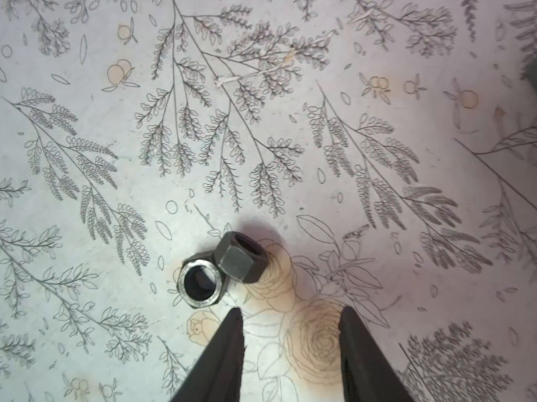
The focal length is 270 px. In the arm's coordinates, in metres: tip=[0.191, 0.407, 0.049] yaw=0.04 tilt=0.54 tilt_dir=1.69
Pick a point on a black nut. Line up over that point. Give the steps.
Black nut: pixel (241, 256)
Going straight down, the gripper lands at: (292, 289)
Offset right in the image ≈ -0.020 m
Offset up in the image ≈ 0.019 m
Image right, in the arm's axes = (cos(yaw), sin(yaw)) = (cos(0.04), sin(0.04)) = (0.999, 0.040)
Image up, in the arm's axes = (-sin(yaw), cos(yaw)) = (-0.040, 0.999)
Move = offset right × image right + offset up × image up = -0.020 × (0.999, 0.040) + 0.019 × (-0.040, 0.999) = (-0.021, 0.018) m
New position = tip + move = (0.191, 0.407) + (-0.021, 0.018) = (0.170, 0.425) m
Length of the move = √((-0.021)² + 0.018²) = 0.028 m
Lined up to begin with (within 0.02 m)? 0.028 ≥ 0.02, so no
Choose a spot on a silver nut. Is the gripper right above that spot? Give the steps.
Silver nut: pixel (203, 281)
Going straight down, the gripper lands at: (292, 289)
Offset right in the image ≈ -0.041 m
Offset up in the image ≈ 0.005 m
Image right, in the arm's axes = (cos(yaw), sin(yaw)) = (cos(0.04), sin(0.04)) = (0.999, 0.040)
Image up, in the arm's axes = (-sin(yaw), cos(yaw)) = (-0.040, 0.999)
Move = offset right × image right + offset up × image up = -0.041 × (0.999, 0.040) + 0.005 × (-0.040, 0.999) = (-0.041, 0.003) m
New position = tip + move = (0.191, 0.407) + (-0.041, 0.003) = (0.150, 0.410) m
Length of the move = √((-0.041)² + 0.003²) = 0.041 m
Lined up (within 0.02 m)? 0.041 ≥ 0.02, so no
